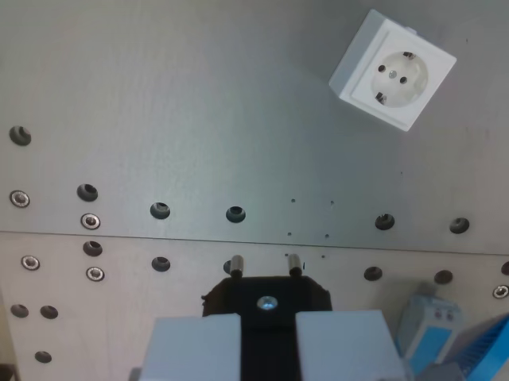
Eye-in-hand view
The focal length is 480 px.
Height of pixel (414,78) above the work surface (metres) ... 0.038
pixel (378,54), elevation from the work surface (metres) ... 0.051
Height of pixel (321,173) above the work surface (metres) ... 0.000
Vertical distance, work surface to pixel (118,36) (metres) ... 0.000
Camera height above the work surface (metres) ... 0.391
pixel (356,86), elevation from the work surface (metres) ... 0.052
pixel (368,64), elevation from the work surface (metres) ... 0.050
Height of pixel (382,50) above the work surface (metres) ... 0.052
